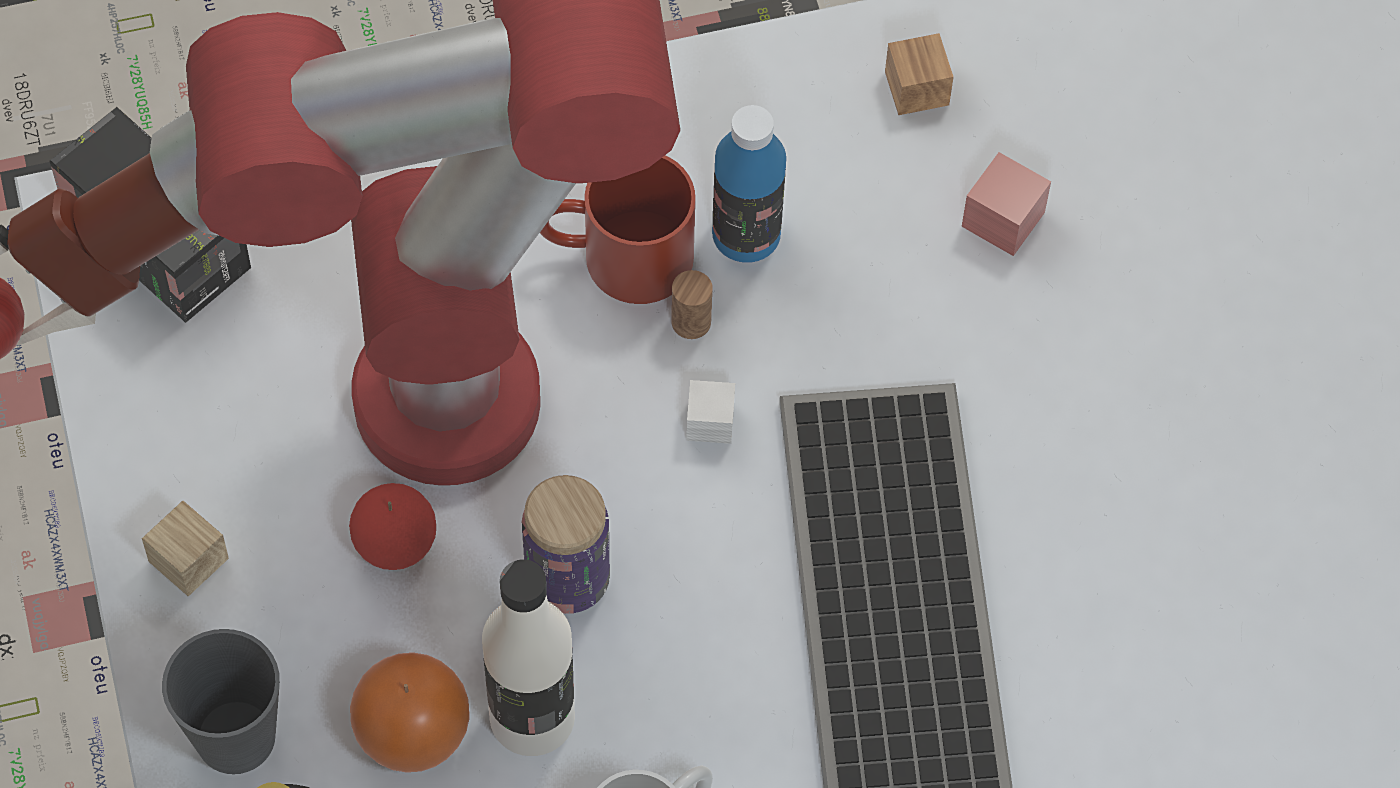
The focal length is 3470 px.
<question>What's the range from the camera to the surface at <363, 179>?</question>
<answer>2.64 m</answer>
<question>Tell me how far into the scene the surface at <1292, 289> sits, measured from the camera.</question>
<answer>2.61 m</answer>
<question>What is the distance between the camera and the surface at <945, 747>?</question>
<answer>2.42 m</answer>
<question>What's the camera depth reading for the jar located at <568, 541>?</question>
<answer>2.38 m</answer>
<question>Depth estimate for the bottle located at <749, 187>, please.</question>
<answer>2.52 m</answer>
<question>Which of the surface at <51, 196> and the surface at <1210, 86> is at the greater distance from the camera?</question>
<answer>the surface at <1210, 86></answer>
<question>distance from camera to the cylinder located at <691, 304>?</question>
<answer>2.54 m</answer>
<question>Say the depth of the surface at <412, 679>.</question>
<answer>2.37 m</answer>
